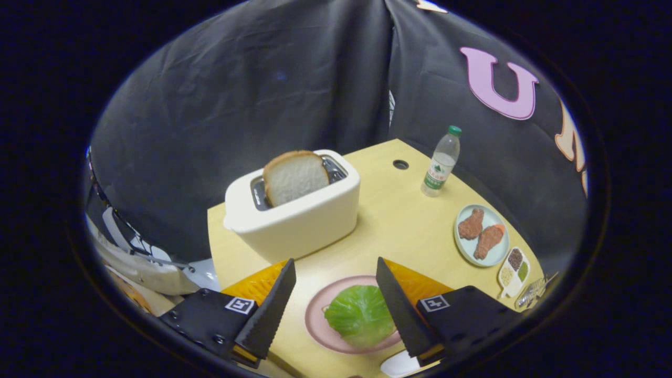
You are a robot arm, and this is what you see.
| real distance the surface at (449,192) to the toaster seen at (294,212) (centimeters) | 45 |
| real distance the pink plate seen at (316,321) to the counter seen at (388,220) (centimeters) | 30 |
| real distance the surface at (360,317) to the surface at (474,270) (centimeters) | 29 |
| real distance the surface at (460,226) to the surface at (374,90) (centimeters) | 62 |
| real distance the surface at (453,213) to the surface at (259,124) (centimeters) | 69 |
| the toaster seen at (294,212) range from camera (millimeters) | 215 |
